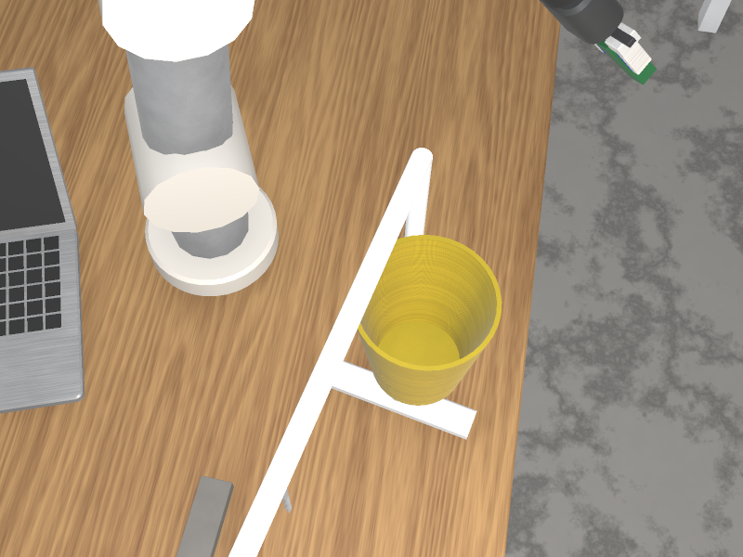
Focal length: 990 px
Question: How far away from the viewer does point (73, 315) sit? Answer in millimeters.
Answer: 1049 millimeters

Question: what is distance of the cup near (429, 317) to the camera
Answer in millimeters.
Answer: 698 millimeters

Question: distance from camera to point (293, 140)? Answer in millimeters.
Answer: 1167 millimeters

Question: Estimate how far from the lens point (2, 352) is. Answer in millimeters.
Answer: 1029 millimeters

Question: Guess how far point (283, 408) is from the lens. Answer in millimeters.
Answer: 1018 millimeters

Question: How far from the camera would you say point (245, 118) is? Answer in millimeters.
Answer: 1180 millimeters

